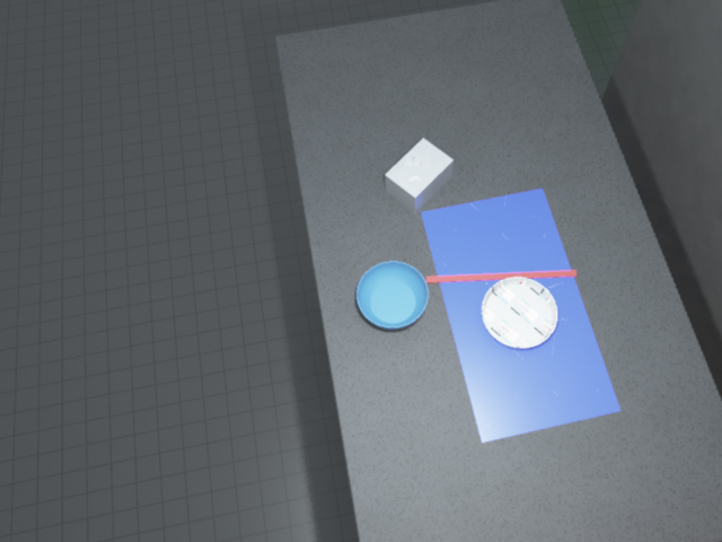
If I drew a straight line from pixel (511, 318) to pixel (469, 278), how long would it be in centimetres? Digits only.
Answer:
10.0
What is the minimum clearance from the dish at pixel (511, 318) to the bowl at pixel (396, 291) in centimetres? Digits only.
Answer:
9.2
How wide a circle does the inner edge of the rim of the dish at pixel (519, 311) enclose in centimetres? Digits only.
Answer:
12.2
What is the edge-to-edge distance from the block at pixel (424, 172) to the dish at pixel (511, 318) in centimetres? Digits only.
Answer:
20.0
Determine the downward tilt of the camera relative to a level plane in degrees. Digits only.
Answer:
65
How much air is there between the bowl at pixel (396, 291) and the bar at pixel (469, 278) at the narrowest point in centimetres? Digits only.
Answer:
1.9
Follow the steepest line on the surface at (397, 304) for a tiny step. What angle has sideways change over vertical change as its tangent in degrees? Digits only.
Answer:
90
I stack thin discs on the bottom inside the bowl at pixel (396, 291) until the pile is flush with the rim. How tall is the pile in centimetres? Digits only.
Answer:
3.6
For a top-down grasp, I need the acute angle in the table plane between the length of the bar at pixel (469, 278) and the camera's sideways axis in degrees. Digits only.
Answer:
1
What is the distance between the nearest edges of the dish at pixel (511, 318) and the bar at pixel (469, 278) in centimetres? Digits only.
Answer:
0.8
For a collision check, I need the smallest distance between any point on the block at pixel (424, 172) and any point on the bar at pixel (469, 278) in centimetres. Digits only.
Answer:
12.8
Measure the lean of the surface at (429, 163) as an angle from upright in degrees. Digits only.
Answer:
90
